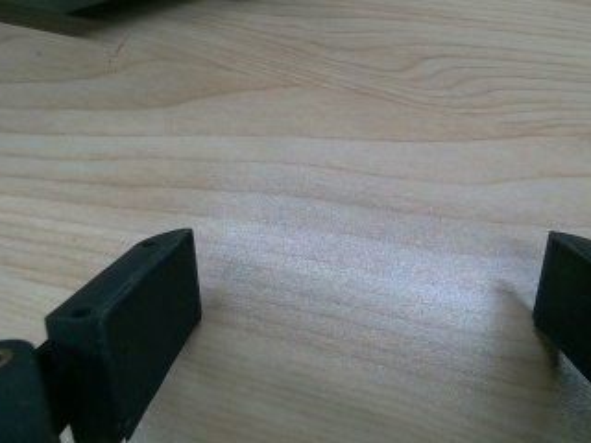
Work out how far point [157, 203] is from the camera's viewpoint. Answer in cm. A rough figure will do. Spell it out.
Ten centimetres.
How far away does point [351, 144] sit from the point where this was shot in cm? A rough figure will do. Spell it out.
Eleven centimetres.
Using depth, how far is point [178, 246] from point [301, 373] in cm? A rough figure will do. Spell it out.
Three centimetres.
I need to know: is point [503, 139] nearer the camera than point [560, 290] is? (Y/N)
N.
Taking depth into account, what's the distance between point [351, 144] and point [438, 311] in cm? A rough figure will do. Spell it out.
Five centimetres.
